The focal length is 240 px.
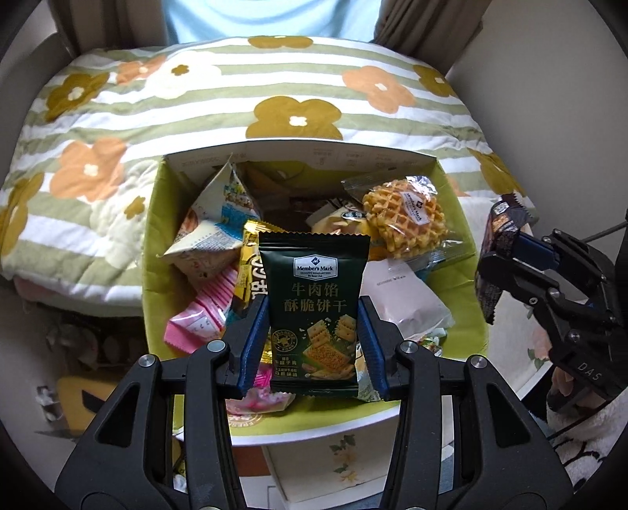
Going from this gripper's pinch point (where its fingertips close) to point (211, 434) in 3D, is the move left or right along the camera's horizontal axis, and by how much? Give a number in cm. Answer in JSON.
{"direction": "left", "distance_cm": 2.5}

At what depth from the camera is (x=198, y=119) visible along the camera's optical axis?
61.1 centimetres

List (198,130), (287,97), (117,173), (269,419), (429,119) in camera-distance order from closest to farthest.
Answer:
(269,419)
(117,173)
(198,130)
(287,97)
(429,119)

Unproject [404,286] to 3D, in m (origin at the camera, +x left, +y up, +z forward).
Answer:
(-0.080, -0.040, 0.199)

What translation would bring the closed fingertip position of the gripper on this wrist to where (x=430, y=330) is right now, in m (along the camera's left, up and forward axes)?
(-0.098, -0.040, 0.044)

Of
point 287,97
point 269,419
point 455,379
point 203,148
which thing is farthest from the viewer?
point 287,97

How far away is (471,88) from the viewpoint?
3.090 ft

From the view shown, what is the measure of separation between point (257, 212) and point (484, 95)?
54.75 inches

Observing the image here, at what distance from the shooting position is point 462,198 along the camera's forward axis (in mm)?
457

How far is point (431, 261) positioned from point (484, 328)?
0.342ft

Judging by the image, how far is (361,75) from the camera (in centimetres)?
80.1

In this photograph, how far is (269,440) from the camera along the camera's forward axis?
13.4 centimetres

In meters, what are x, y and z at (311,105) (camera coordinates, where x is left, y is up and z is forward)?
(0.006, 0.439, 0.696)

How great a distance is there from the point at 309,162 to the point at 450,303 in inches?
9.51

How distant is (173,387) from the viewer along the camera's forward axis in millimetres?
62

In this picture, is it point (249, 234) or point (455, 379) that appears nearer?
point (455, 379)

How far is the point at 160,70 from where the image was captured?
0.622 m

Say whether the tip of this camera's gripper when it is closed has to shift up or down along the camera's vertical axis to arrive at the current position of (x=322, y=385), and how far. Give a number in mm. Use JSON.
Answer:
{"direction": "down", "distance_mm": 46}

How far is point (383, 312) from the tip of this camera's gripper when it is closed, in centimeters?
8.2

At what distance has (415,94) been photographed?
0.840 m

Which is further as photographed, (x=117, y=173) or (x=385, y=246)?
(x=117, y=173)

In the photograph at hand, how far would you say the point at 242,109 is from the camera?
0.650m

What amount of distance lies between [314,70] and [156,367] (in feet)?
3.246

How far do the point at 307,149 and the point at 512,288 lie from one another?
8.72 inches

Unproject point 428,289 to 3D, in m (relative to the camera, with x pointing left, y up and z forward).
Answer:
(-0.104, -0.044, 0.199)

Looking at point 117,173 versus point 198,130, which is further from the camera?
point 198,130

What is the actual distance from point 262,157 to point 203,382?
224 millimetres
